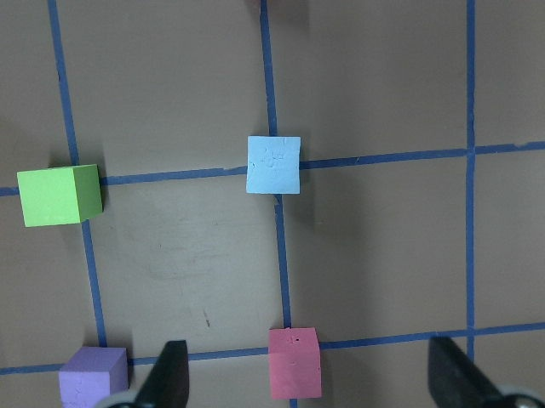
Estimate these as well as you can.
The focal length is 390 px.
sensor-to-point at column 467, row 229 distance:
20in
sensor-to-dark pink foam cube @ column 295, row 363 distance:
18in
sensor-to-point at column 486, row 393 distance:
4in
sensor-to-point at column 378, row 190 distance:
19in
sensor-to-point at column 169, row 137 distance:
19in
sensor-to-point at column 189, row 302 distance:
20in
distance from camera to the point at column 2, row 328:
20in
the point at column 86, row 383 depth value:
18in
